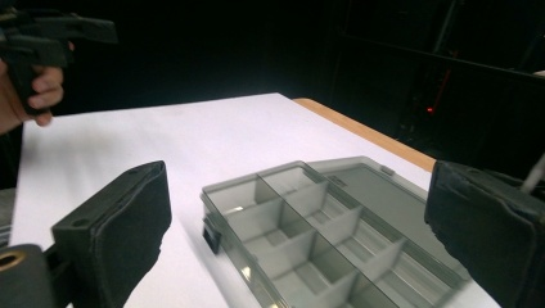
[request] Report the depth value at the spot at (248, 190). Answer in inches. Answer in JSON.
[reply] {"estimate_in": 12.3}
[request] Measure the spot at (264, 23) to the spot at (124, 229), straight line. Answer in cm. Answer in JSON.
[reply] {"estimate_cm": 132.5}
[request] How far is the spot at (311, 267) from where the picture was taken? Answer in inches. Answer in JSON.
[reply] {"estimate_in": 10.0}
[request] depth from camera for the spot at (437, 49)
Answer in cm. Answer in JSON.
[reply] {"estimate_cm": 174.1}
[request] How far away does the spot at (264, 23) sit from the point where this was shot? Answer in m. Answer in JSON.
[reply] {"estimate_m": 1.246}
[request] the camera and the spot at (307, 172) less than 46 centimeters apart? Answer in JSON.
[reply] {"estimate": true}
